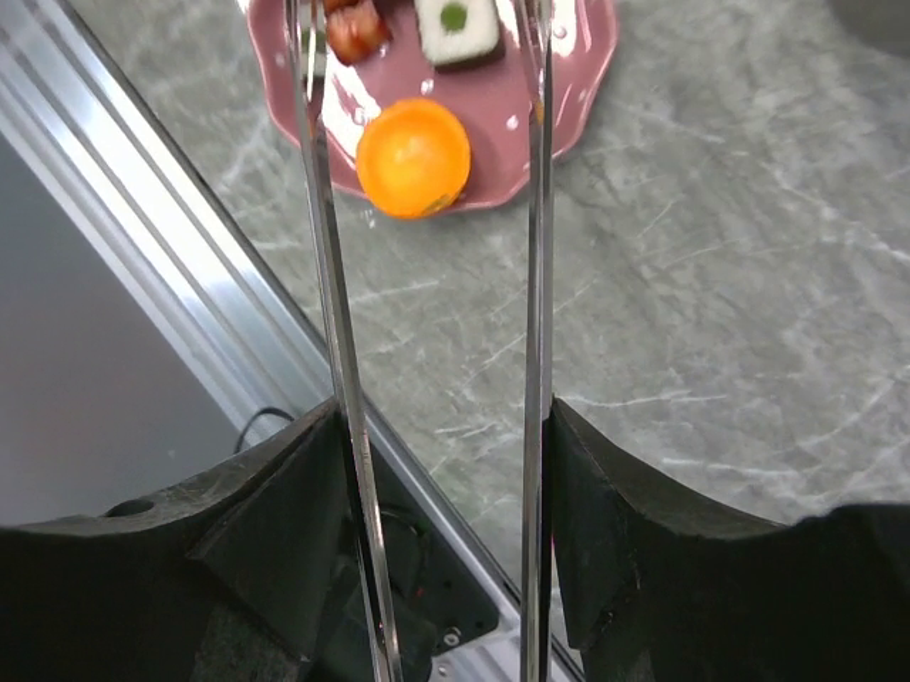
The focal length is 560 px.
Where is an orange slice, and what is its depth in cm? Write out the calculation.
Pixel: (413, 157)
Edges: (413, 98), (413, 218)
Span in the image = 218 - 98 = 120 px
Actual span ~ 6.3 cm
Depth = focal length * actual span / span in the image = 560 * 6.3 / 120 = 29.4 cm
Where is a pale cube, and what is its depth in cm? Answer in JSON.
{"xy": [455, 29], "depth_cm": 28.0}
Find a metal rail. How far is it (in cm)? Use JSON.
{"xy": [185, 242], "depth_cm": 36.7}
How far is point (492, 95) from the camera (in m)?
0.308
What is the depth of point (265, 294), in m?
0.369
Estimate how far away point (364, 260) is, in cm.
35.4
